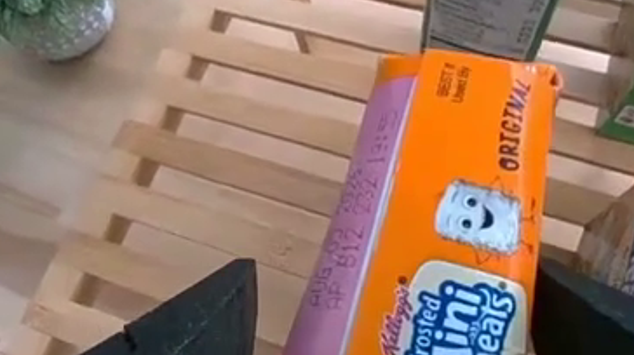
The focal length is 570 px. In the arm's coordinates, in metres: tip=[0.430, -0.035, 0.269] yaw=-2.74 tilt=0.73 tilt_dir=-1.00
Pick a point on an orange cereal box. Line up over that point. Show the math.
Orange cereal box: pixel (429, 261)
Going straight down, the gripper lands at: (396, 278)
Gap right in the image ≈ 0.005 m
Gap up in the image ≈ 0.000 m
Image right, in the arm's axes = (cos(yaw), sin(yaw)) = (cos(-2.74), sin(-2.74)) = (-0.920, -0.391)
Image up, in the arm's axes = (-sin(yaw), cos(yaw)) = (0.391, -0.920)
Move = gap right * image right + gap up * image up = 0.005 * (-0.920, -0.391) + 0.000 * (0.391, -0.920) = (-0.005, -0.002) m
Target = tip + move = (0.430, -0.035) + (-0.005, -0.002) = (0.425, -0.037) m
Distance to move = sqrt((-0.005)^2 + (-0.002)^2) = 0.005 m
Already lined up (within 0.02 m)? 0.005 < 0.02, so yes
